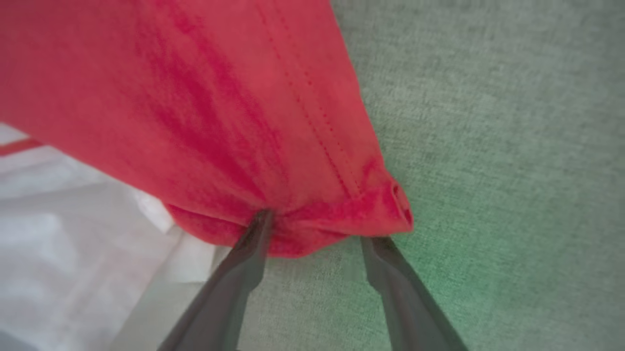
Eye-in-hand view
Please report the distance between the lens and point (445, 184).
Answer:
2.9 inches.
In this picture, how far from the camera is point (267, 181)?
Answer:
3.3 inches.
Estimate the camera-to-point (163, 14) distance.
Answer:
2.5 inches.
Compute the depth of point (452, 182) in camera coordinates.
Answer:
2.8 inches.
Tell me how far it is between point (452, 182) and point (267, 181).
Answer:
2.3 inches.
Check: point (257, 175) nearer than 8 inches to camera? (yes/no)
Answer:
Yes.
